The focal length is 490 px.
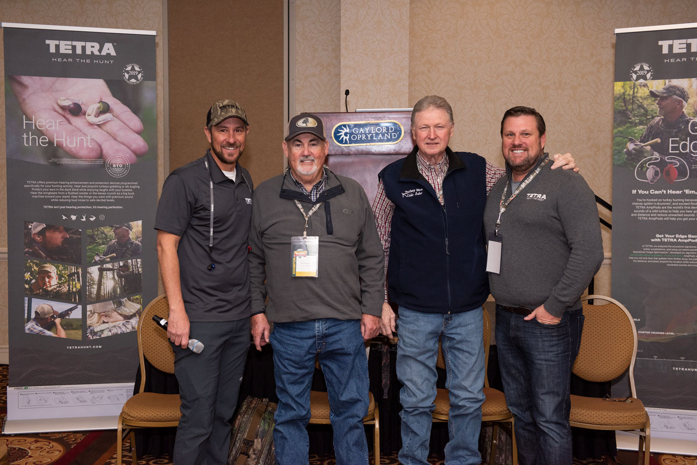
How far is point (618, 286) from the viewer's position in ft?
9.57

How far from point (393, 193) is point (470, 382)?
896 mm

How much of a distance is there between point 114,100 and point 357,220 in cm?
190

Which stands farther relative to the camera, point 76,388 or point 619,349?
point 76,388

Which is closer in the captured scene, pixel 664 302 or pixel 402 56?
pixel 664 302

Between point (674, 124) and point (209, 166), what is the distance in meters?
2.61

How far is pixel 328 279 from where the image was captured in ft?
6.77

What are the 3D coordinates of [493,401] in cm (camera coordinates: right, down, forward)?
(71, 83, 241)

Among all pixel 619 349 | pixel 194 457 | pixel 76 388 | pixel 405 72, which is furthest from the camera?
pixel 405 72

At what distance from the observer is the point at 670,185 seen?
2857 millimetres

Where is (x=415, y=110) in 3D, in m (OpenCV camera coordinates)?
(0.30, -0.55, 2.21)

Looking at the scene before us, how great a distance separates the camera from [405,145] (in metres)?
3.08

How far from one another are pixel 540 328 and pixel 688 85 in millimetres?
1867

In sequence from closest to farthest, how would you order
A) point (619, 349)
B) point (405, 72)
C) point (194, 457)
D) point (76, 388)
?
point (194, 457) < point (619, 349) < point (76, 388) < point (405, 72)

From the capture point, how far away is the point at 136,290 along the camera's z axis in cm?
311

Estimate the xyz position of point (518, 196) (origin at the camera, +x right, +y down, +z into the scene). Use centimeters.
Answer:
(73, -15, 212)

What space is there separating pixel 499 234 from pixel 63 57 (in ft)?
9.02

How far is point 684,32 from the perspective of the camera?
2836 mm

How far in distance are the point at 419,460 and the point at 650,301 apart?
5.72ft

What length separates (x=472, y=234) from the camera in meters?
2.16

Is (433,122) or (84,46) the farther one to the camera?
(84,46)

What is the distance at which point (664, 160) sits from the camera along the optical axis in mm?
2861

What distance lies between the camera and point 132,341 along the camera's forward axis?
10.3ft
